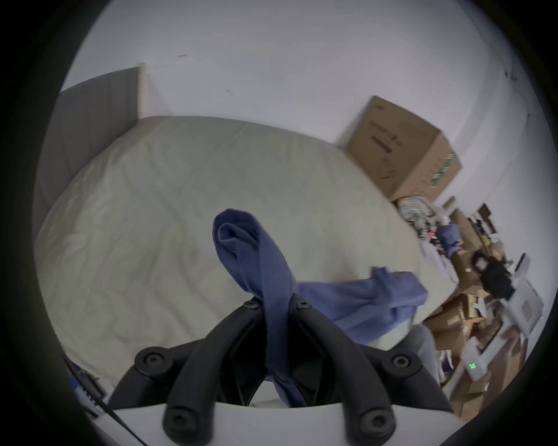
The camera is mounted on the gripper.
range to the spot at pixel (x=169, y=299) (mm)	226
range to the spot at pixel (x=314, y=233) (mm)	439
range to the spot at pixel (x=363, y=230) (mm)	518
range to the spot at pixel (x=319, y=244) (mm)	417
